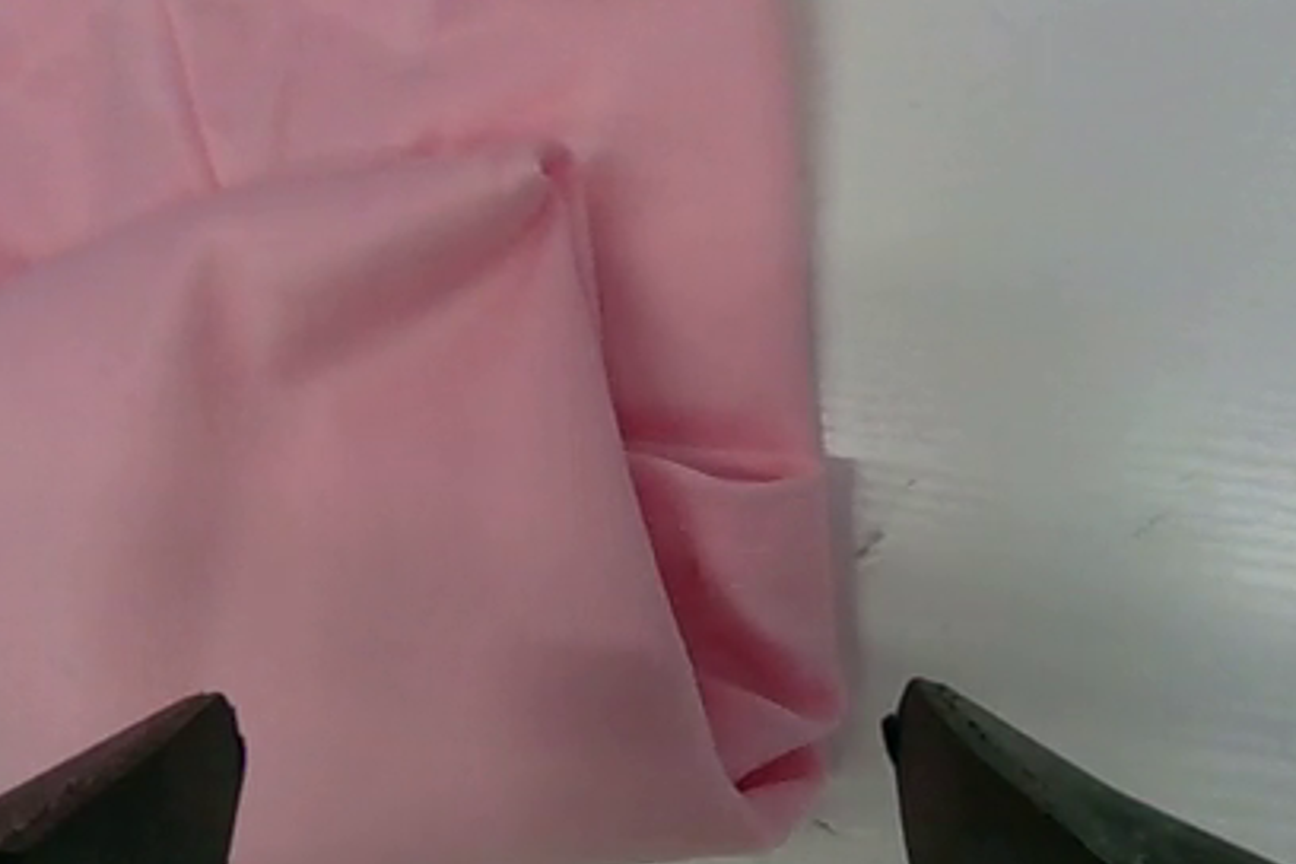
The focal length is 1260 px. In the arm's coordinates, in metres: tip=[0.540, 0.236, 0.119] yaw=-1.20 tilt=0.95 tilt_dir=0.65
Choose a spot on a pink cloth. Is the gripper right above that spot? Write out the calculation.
Pink cloth: pixel (281, 306)
Going straight down, the gripper lands at: (696, 681)
Error right in the image ≈ -0.069 m
Error up in the image ≈ 0.062 m
Image right, in the arm's axes = (cos(yaw), sin(yaw)) = (cos(-1.20), sin(-1.20)) = (0.362, -0.932)
Image up, in the arm's axes = (-sin(yaw), cos(yaw)) = (0.932, 0.362)
Move = error right * image right + error up * image up = -0.069 * (0.362, -0.932) + 0.062 * (0.932, 0.362) = (0.033, 0.087) m
New position = tip + move = (0.540, 0.236) + (0.033, 0.087) = (0.573, 0.323) m
Distance to move = sqrt(0.033^2 + 0.087^2) = 0.093 m
Lined up (within 0.02 m)? 0.093 >= 0.02, so no
